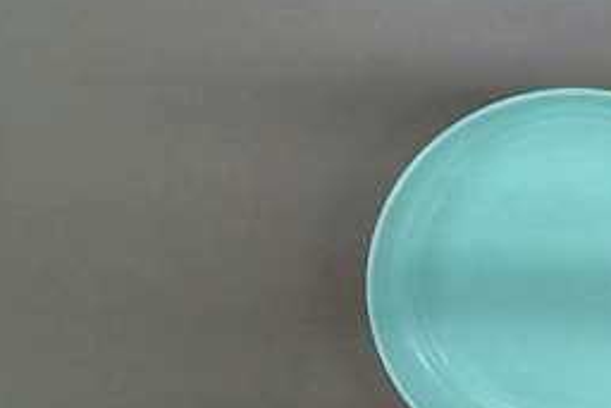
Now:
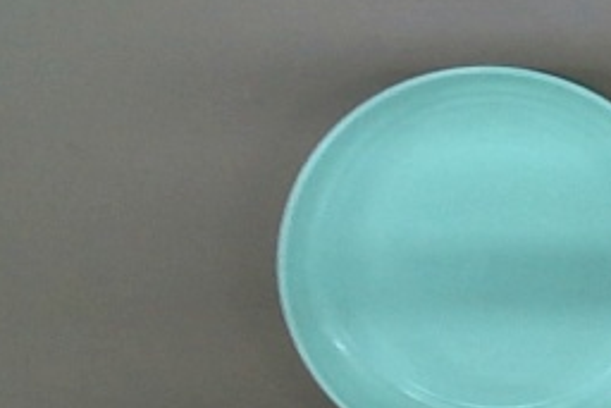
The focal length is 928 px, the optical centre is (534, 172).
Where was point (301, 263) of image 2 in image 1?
[388, 272]
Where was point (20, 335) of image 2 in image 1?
[100, 331]
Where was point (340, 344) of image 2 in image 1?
[419, 353]
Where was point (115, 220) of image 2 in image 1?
[203, 223]
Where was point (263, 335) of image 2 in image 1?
[341, 341]
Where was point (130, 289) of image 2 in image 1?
[212, 291]
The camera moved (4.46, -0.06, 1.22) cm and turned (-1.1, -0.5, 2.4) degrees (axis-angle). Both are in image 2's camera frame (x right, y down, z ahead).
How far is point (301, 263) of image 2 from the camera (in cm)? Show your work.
Same point in image 1: (388, 272)
Lens distortion: small
Without the rotation = (388, 272) rotated by (1.1, 0.5, -2.4) degrees = (400, 260)
Disparity in x = 400 - 301 = 99 px
Pixels from centre = 400 - 534 = -134 px
Depth = (focal length * move right - pixels from centre * move ahead) / disparity = (928 * 4.46 - (-134) * 1.22) / 99 = (4138.88 - (-163.48)) / 99 = 4302.36 / 99 = 43.5 cm
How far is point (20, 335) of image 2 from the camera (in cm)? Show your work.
Same point in image 1: (100, 331)
Lens distortion: small
Without the rotation = (100, 331) rotated by (1.1, 0.5, -2.4) degrees = (118, 330)
Disparity in x = 118 - 20 = 98 px
Pixels from centre = 118 - 534 = -416 px
Depth = (focal length * move right - pixels from centre * move ahead) / disparity = (928 * 4.46 - (-416) * 1.22) / 98 = (4138.88 - (-507.52)) / 98 = 4646.4 / 98 = 47.4 cm
